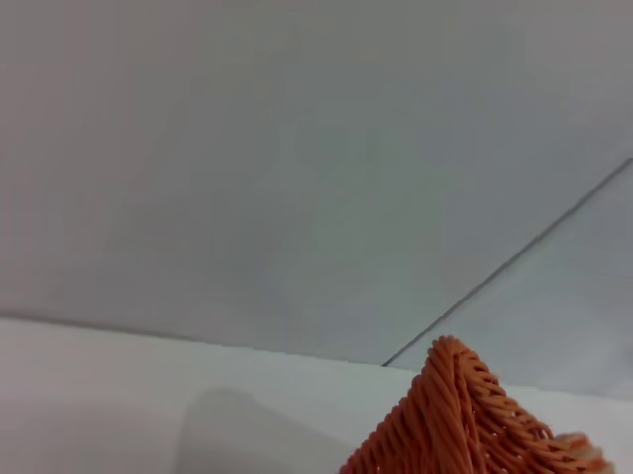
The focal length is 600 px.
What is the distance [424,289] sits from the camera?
1.334 ft

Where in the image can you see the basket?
(465,425)

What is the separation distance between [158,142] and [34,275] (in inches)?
3.59

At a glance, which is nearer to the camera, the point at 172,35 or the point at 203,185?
the point at 172,35

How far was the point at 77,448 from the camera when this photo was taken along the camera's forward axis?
272 mm

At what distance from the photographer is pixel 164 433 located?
0.31m

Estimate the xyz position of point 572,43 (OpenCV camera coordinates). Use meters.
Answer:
(0.119, -0.089, 0.277)

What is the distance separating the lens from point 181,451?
1.001 feet

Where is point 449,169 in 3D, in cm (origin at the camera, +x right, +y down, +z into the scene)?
(7.3, -3.7, 31.6)

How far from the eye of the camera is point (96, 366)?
0.31m

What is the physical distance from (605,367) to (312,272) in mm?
496

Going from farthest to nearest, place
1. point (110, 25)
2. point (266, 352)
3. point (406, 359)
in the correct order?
point (406, 359)
point (266, 352)
point (110, 25)

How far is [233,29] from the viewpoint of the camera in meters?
0.21

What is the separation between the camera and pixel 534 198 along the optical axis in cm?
36.8

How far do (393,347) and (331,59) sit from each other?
0.892 feet

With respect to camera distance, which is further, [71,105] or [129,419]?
[129,419]

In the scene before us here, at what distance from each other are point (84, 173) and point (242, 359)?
17.8 cm

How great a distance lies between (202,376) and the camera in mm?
347
